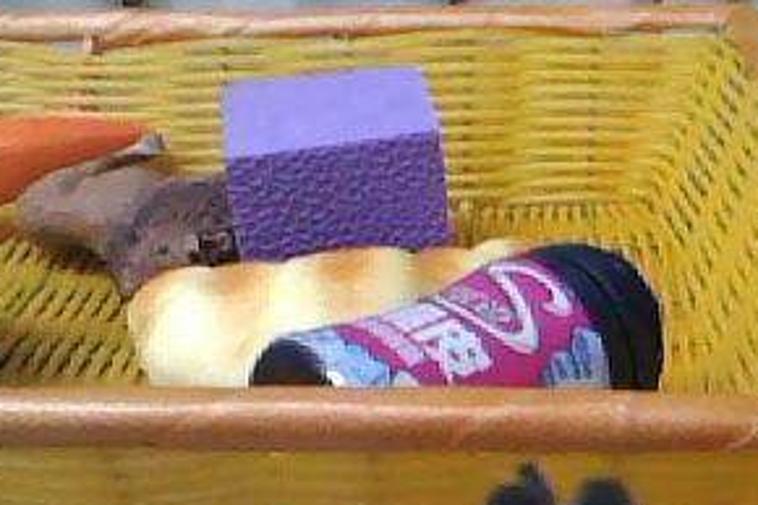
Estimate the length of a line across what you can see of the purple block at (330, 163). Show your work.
Actual size ~ 5.7 cm
Endpoints: (226, 174), (439, 153)
Size in the image = sqrt((439 - 226)**2 + (174 - 153)**2) = 214 px
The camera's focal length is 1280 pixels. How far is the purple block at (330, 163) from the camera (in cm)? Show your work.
Distance = focal length * actual size / size in the image = 1280 * 5.7 / 214 = 34.1 cm
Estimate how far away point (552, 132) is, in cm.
44.9
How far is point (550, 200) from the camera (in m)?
0.451
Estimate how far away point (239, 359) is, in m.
0.299
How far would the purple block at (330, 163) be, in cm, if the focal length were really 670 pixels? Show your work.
Distance = focal length * actual size / size in the image = 670 * 5.7 / 214 = 17.8 cm
